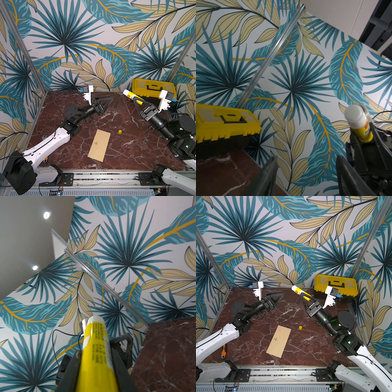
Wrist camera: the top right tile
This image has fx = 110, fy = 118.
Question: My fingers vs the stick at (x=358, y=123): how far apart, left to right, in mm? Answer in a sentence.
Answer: The left/right displacement of the stick at (x=358, y=123) relative to the tool tip is 69 mm to the right.

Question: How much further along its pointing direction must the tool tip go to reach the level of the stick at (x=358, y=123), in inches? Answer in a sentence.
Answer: The forward distance from the fingertips along the approach axis to the stick at (x=358, y=123) is 2.0 in.

